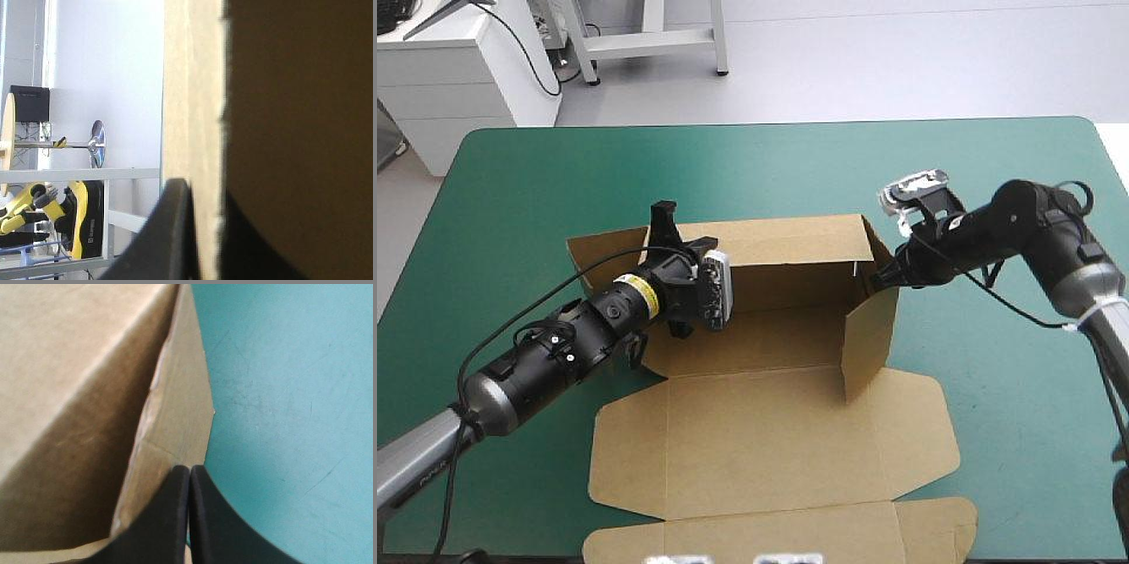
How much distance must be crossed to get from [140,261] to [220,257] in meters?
0.015

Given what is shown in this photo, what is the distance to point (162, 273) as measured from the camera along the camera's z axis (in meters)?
0.074

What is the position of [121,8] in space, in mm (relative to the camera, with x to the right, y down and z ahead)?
(-415, -840, 2604)

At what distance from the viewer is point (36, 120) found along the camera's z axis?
378.9 cm

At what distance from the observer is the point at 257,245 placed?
83 millimetres

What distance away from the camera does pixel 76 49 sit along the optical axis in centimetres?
333.8

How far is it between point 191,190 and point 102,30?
9.622 feet

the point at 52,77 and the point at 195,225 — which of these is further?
the point at 52,77

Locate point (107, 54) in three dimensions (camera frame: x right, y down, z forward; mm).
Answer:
(-537, -578, 2793)

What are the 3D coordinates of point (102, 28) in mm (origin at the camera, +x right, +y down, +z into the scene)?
(-586, -781, 2876)

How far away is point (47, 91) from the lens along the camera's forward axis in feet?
12.570

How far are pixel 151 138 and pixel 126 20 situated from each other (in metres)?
0.807

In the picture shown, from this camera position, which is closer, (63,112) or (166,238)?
(166,238)

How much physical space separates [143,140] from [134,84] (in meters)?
0.345

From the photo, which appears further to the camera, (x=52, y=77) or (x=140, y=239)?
(x=52, y=77)

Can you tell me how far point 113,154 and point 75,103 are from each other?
2.787ft

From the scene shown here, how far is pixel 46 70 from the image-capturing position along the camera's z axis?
394.7cm

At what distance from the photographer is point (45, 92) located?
12.551 ft

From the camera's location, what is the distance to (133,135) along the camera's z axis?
2.437 m

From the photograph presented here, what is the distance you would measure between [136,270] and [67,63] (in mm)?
3648

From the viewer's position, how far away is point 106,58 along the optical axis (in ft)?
9.208
